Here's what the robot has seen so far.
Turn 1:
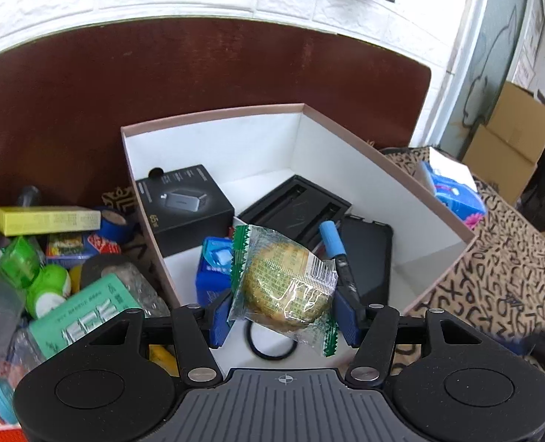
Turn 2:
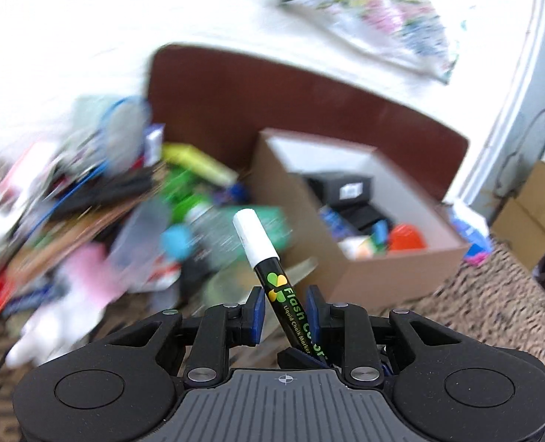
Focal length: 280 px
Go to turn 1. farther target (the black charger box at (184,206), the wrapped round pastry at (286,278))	the black charger box
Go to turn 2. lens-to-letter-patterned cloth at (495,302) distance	43.6 cm
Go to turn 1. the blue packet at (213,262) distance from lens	23.5 cm
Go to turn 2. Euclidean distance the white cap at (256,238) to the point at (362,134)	47.0 cm
